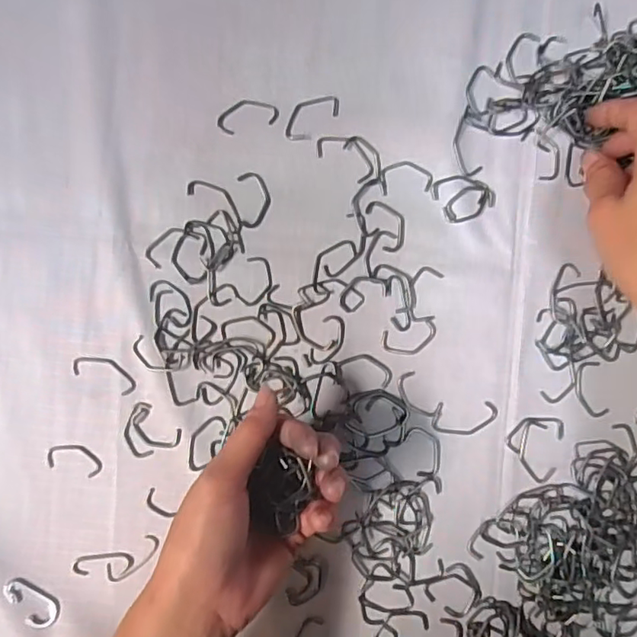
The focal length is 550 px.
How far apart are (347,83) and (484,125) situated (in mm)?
90

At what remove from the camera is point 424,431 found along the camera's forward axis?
0.35m

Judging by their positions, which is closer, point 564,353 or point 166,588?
point 166,588

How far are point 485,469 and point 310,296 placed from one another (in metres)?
0.16

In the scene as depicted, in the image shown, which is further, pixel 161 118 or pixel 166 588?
pixel 161 118

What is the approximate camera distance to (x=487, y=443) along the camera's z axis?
35.3cm

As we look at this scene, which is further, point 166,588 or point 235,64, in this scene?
point 235,64

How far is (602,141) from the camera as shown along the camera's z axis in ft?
1.10

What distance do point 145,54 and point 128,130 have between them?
0.05 m

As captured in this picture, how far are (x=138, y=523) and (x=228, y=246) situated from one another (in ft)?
0.61

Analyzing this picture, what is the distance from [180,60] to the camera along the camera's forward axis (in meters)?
0.35

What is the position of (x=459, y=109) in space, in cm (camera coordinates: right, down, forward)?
(8.9, -13.2, 34.7)

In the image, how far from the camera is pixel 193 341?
351 millimetres

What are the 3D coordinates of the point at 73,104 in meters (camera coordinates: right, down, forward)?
(-0.154, -0.135, 0.347)

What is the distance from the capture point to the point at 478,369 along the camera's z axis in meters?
0.35

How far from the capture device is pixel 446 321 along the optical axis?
0.35 meters

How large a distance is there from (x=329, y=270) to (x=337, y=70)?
127 millimetres

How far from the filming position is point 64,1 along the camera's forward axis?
345 mm

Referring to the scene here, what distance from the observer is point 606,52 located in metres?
0.34

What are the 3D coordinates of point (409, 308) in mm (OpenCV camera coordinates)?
(58, -6, 352)

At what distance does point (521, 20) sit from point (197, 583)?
1.227 feet
